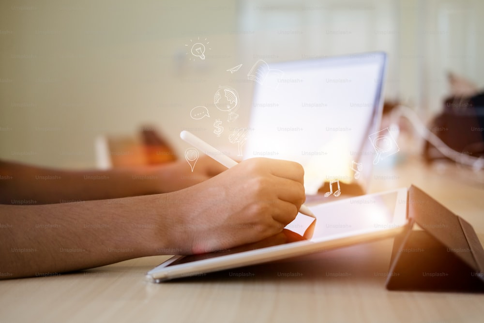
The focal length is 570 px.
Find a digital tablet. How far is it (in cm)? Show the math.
Location: (303, 236)
Endpoints: (148, 278), (405, 207)
Span in pixels = sqrt((405 - 148)^2 + (278 - 207)^2) = 267 px
True span ≈ 21.1 cm
Distance = focal length * true span / span in pixels = 570 * 21.1 / 267 = 45.0 cm
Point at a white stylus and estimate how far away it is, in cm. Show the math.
Location: (222, 158)
Endpoints: (181, 132), (315, 217)
Span in pixels = sqrt((315 - 181)^2 + (217 - 132)^2) = 159 px
True span ≈ 14.0 cm
Distance = focal length * true span / span in pixels = 570 * 14.0 / 159 = 50.2 cm
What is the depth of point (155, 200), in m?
0.487
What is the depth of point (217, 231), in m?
0.467
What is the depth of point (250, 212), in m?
0.464
